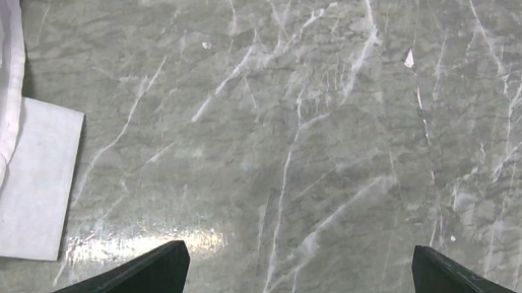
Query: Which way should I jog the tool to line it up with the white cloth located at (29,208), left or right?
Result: left
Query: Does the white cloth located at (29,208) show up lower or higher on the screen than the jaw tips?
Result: higher
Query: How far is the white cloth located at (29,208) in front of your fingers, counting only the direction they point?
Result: 0.079 metres
